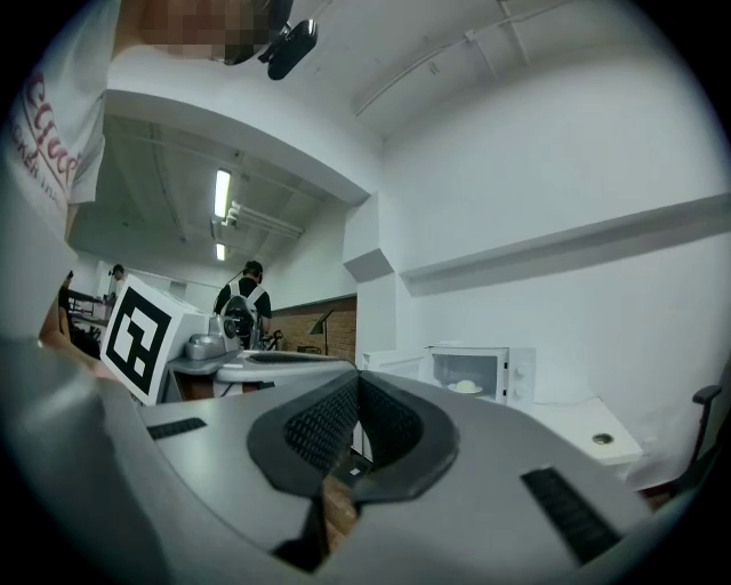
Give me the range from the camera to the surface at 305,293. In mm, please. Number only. 2465
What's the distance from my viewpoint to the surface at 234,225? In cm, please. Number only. 287.8
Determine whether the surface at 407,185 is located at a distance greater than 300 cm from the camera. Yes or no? No
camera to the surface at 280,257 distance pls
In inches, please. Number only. 158.7
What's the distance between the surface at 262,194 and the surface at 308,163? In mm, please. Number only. 2238
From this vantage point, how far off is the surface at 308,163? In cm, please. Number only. 108.7
